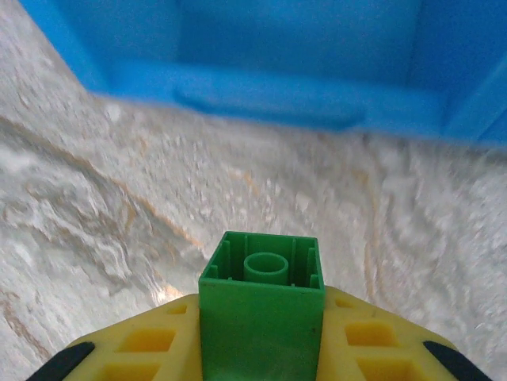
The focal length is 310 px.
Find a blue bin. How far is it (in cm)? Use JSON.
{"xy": [409, 67], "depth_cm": 15.5}
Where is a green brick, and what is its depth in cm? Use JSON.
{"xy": [261, 282], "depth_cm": 8.6}
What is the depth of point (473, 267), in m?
0.164
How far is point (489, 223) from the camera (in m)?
0.160
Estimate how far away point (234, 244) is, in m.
0.102
